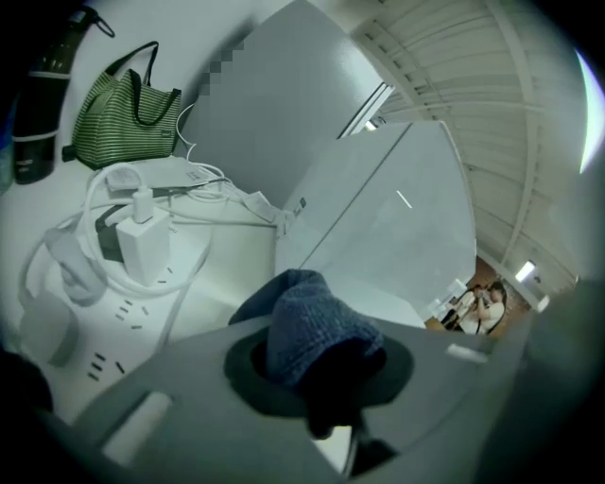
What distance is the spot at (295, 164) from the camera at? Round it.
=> 48 cm, roughly.
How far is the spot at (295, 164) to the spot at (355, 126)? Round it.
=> ~29 cm
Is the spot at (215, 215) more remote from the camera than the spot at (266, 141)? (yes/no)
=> No.
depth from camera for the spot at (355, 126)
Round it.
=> Approximately 45 cm.
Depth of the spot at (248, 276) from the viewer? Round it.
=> I'd estimate 19 cm.
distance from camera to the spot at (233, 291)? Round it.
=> Around 16 cm.
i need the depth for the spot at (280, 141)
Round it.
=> The depth is 42 cm.
